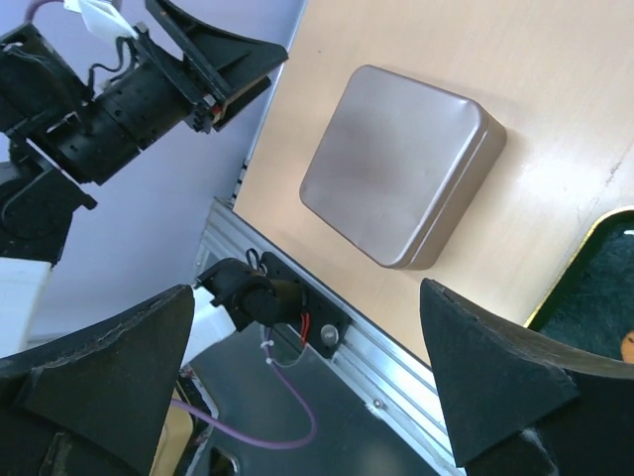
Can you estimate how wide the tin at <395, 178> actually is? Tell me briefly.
Around 189 mm across.
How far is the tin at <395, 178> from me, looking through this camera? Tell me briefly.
About 407 mm.
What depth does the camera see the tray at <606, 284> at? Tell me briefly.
Maybe 330 mm.
